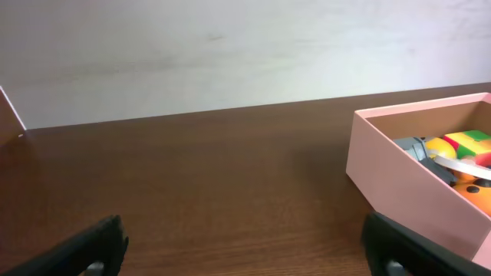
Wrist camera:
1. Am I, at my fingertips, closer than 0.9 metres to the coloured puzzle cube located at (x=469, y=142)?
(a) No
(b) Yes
(b) Yes
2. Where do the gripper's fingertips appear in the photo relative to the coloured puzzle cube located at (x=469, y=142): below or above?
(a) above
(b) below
(b) below
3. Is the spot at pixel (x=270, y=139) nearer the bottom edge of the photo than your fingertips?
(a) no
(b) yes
(a) no
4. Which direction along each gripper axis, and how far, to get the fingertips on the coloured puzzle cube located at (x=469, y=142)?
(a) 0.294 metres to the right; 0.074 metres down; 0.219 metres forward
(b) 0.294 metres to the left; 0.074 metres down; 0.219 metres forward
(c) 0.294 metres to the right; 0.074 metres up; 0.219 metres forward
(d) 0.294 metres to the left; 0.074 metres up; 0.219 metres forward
(a) 0.294 metres to the right; 0.074 metres down; 0.219 metres forward
